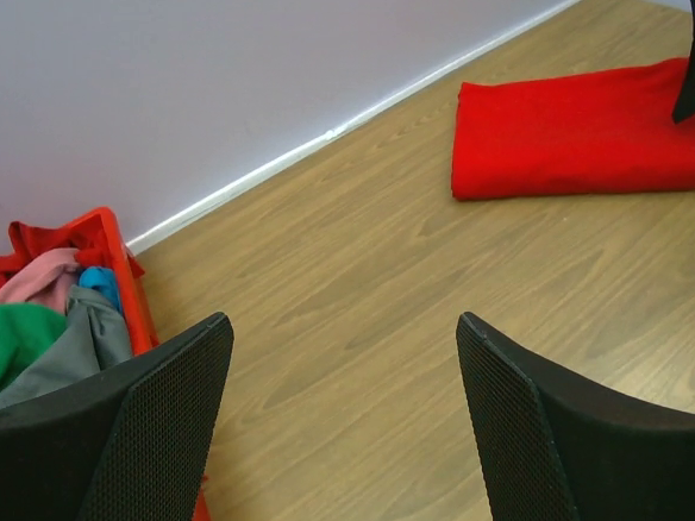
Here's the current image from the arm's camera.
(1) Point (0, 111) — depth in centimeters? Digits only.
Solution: 49.9
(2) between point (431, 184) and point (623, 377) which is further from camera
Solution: point (431, 184)
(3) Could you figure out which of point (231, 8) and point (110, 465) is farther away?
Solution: point (231, 8)
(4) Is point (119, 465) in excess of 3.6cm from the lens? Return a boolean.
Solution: True
